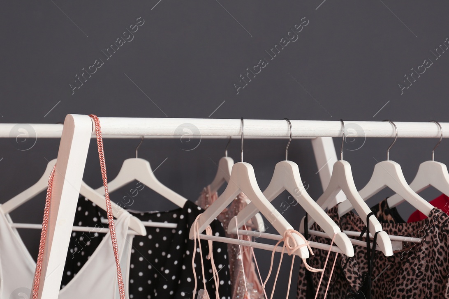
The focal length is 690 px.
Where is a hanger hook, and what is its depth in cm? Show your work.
Location: (242, 139)
Endpoints: (242, 118), (242, 162)
Span in the image = 162 - 118 = 44 px
Real span: about 10.2 cm
Distance = focal length * real span / span in the image = 690 * 10.2 / 44 = 160.0 cm
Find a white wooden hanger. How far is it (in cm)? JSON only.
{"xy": [84, 192], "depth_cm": 185.4}
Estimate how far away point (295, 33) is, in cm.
229.5
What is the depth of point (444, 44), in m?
2.414
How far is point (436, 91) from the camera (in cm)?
243.1
